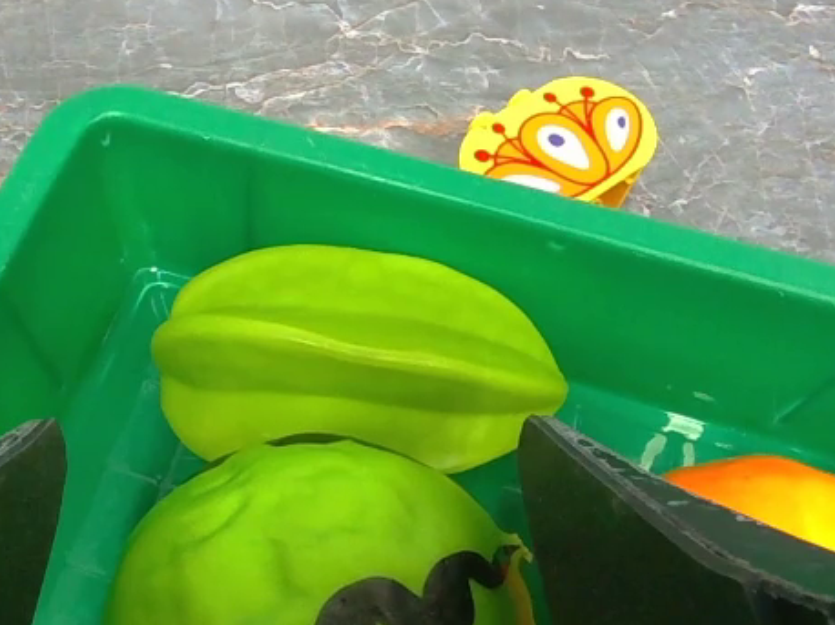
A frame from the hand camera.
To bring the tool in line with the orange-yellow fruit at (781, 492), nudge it right.
